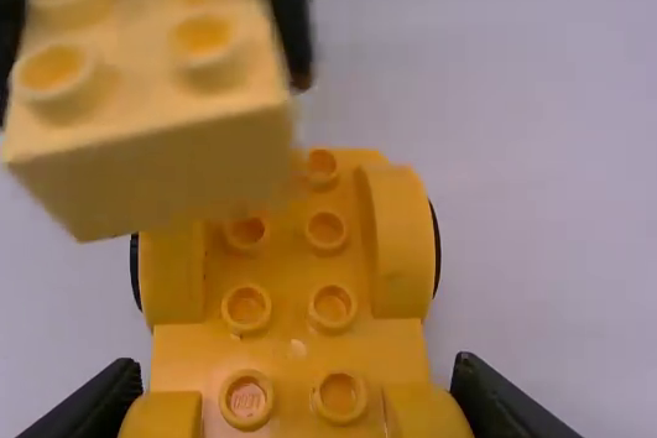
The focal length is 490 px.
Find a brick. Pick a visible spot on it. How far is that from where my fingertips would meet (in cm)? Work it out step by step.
Where the fingertips would meet: pixel (294, 384), depth ≈ 9.5 cm
Brick: pixel (142, 89), depth ≈ 5.4 cm
Ahead = object depth − fingertip depth = 5.4 − 9.5 = -4.1 cm
Right of the fingertips ≈ -1.7 cm
Down from the fingertips ≈ -4.8 cm
Straight-line distance = √(ahead² + right² + down²) = √((-4.1)² + (-1.7)² + (-4.8)²) = 6.5 cm
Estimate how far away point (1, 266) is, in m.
0.13
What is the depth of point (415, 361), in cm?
8.1
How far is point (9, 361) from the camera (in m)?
0.12
